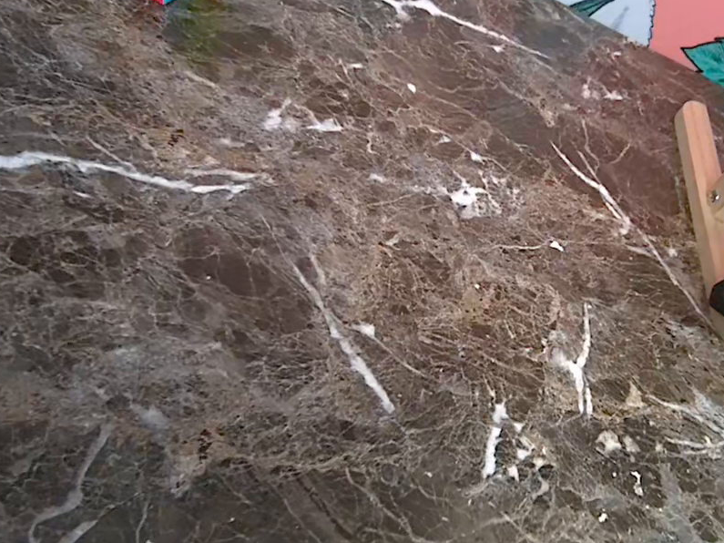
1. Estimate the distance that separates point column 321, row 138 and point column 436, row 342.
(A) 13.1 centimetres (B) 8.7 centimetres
(A) 13.1 centimetres
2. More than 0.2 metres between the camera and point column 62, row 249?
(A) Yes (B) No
(A) Yes
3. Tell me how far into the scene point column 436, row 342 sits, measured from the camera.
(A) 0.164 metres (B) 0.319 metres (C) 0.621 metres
(B) 0.319 metres
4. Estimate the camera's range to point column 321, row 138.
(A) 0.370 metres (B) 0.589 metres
(A) 0.370 metres
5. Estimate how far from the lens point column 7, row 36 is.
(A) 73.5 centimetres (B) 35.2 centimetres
(B) 35.2 centimetres
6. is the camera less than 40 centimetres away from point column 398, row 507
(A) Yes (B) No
(A) Yes
